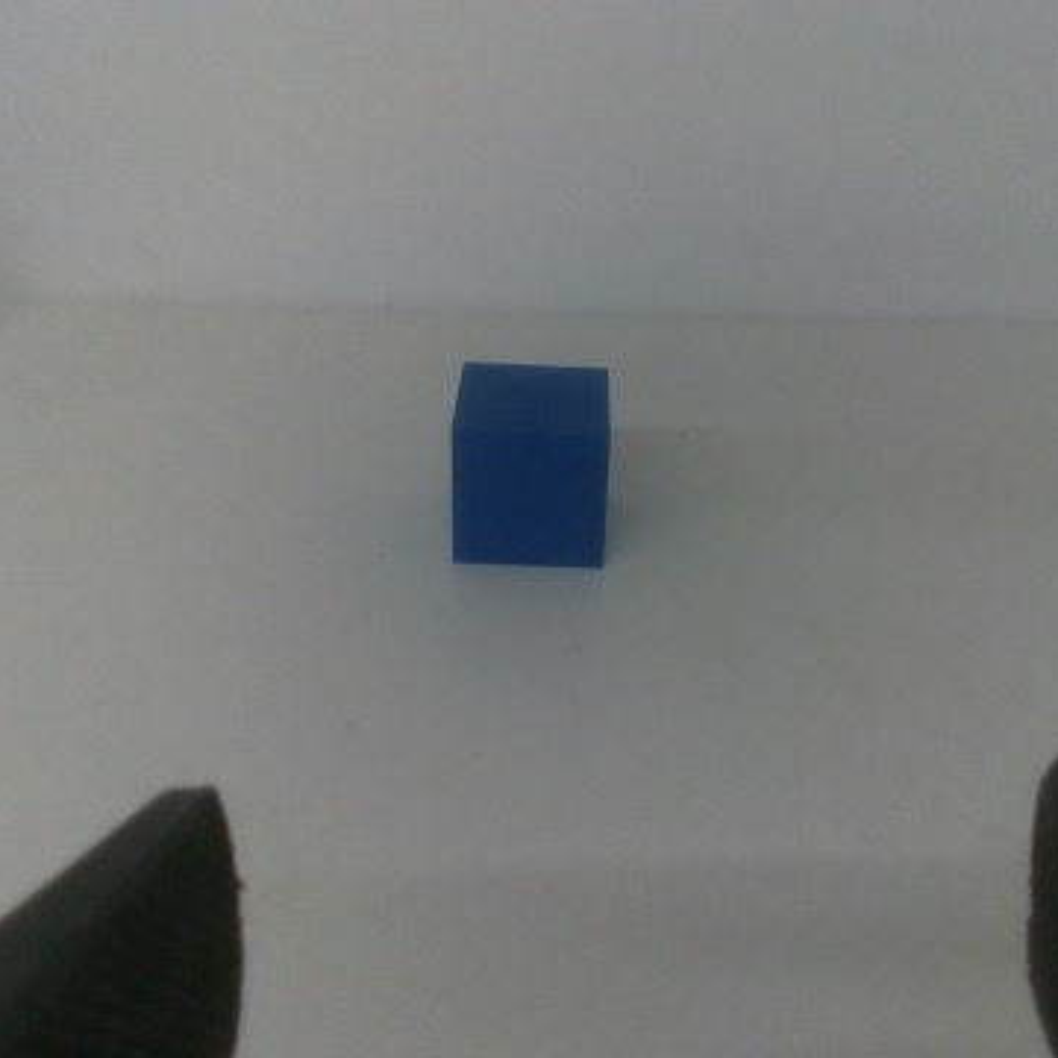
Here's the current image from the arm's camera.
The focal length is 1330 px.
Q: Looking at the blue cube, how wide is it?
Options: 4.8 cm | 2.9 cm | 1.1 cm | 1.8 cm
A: 4.8 cm
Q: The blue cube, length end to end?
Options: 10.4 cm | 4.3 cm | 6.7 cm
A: 6.7 cm
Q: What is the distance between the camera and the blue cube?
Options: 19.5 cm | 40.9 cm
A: 40.9 cm
